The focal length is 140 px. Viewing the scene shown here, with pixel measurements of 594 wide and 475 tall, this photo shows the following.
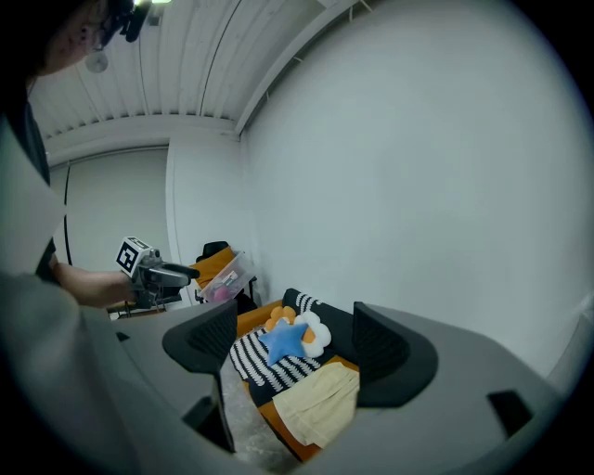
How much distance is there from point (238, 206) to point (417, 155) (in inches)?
78.60

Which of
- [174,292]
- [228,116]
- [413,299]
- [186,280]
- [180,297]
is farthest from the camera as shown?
[228,116]

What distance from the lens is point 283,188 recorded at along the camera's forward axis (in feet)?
4.12

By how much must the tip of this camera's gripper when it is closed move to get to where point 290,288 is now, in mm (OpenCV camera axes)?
(-56, 481, 1234)

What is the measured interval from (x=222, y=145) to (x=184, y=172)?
713 millimetres

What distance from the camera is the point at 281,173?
1.25m

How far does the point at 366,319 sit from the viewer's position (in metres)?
0.07

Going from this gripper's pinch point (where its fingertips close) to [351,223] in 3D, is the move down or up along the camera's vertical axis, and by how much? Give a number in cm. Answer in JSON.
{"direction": "up", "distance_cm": 11.6}

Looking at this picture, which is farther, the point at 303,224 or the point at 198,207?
the point at 198,207

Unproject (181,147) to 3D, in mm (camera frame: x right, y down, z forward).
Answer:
(-1601, -1221, 1430)

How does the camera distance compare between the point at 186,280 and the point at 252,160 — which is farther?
the point at 252,160

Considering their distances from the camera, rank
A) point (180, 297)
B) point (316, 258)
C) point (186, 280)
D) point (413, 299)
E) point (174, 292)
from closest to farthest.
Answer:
point (186, 280)
point (174, 292)
point (413, 299)
point (316, 258)
point (180, 297)

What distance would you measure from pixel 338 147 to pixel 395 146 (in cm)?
34.2

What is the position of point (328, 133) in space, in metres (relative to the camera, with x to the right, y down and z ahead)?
(0.207, -0.662, 0.785)

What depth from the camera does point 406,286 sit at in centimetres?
52.2

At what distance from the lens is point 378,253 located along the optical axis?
63.5 cm

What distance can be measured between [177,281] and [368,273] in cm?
78.4

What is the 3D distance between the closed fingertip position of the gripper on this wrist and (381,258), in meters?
0.67

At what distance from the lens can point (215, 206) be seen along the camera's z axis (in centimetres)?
172.9

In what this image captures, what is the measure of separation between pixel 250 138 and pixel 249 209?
1124mm

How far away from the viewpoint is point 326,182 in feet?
2.81

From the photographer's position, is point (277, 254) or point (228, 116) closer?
point (277, 254)

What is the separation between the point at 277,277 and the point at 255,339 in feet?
2.27

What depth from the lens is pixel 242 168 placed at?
1916mm

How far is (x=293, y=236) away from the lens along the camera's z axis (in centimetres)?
119.0

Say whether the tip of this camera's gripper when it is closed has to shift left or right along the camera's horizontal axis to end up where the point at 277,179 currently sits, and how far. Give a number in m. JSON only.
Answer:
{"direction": "left", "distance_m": 0.174}

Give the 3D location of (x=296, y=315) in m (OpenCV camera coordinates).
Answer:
(0.001, 0.693, 1.091)
